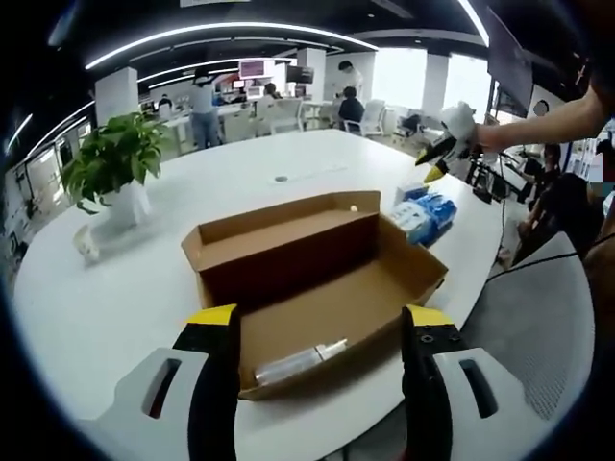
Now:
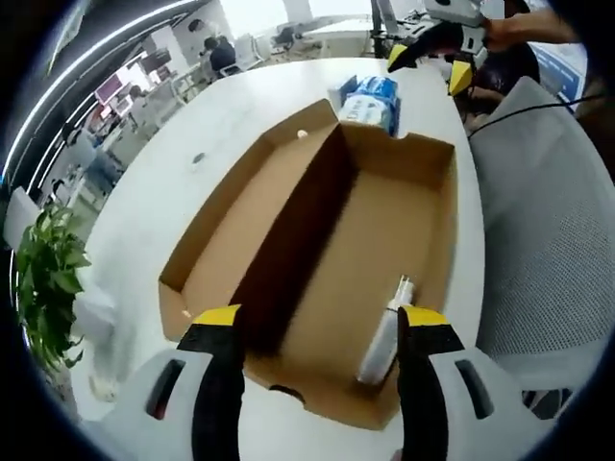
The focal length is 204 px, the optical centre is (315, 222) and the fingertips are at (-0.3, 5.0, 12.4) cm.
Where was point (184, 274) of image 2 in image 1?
[215, 236]
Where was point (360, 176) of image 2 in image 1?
[373, 262]
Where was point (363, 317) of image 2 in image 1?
[294, 342]
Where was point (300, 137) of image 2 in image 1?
[351, 210]
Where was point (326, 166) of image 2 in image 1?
[350, 239]
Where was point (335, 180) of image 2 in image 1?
[351, 252]
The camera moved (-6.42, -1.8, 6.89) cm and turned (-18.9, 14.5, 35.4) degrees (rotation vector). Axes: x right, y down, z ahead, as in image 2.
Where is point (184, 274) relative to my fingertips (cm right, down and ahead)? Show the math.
In image 1: (215, 236)
Lens distortion: too large to triangulate
Depth by eye ≈ 23.9 cm
Right of the camera ≈ -18.8 cm
Down from the camera ≈ 7.3 cm
From the fingertips = (right, down, depth) − fingertips = (-18.8, 7.3, 23.9) − (-0.3, 5.0, 12.4) = (-18.5, 2.3, 11.5) cm
Between the fingers? no
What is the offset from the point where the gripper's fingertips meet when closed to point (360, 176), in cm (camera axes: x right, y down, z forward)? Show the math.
In image 1: (373, 262)
Lens distortion: small
Without the rotation = (373, 262) rotated by (18.9, -14.5, -35.4) degrees = (315, 173)
Shift in x = 315 − 360 = -45 px
Pixels from centre = 315 − 315 = 0 px
Depth = (focal length × move right − pixels from centre × move ahead) ÷ shift = (204 × (-6.42) − 0 × 6.89) ÷ (-45) = (-1309.68 − 0) ÷ (-45) = -1309.68 ÷ (-45) = 29.1 cm
Right of the camera ≈ 6.6 cm
Down from the camera ≈ -6.9 cm
From the fingertips = (right, down, depth) − fingertips = (6.6, -6.9, 29.1) − (-0.3, 5.0, 12.4) = (6.9, -11.9, 16.7) cm
Between the fingers? no
